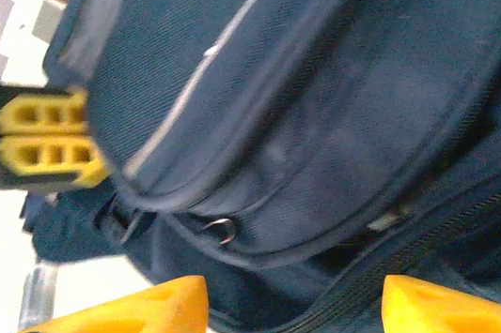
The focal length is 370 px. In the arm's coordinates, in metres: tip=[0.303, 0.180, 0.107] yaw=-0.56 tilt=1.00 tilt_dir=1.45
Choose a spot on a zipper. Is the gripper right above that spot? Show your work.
Zipper: at (344, 305)
Going straight down, the gripper lands at: (343, 297)
Error right in the image ≈ -0.001 m
Error up in the image ≈ -0.002 m
Image right, in the arm's axes = (cos(yaw), sin(yaw)) = (cos(-0.56), sin(-0.56)) = (0.847, -0.531)
Image up, in the arm's axes = (-sin(yaw), cos(yaw)) = (0.531, 0.847)
Move = error right × image right + error up × image up = -0.001 × (0.847, -0.531) + (-0.002) × (0.531, 0.847) = (-0.002, -0.001) m
Goal = tip + move = (0.303, 0.180) + (-0.002, -0.001) = (0.301, 0.179) m
Length of the move = √((-0.002)² + (-0.001)²) = 0.002 m
Lined up (within 0.02 m)? 0.002 < 0.02, so yes
